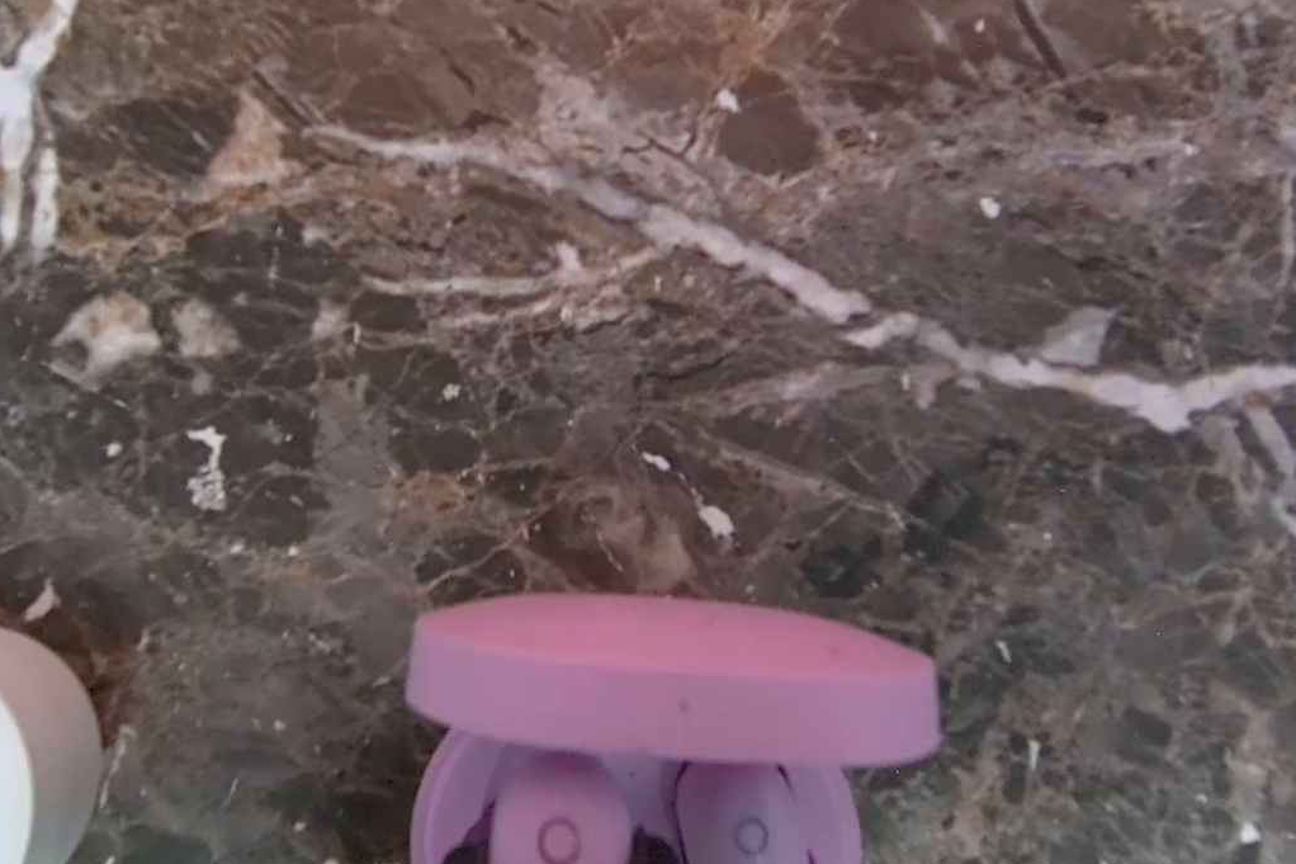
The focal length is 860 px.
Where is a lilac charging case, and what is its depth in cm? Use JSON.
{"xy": [670, 717], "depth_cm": 7.9}
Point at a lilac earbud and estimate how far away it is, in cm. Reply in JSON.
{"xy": [559, 839], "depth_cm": 8.4}
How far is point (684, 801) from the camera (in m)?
0.111
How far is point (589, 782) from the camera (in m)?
0.088
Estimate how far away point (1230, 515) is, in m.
0.137
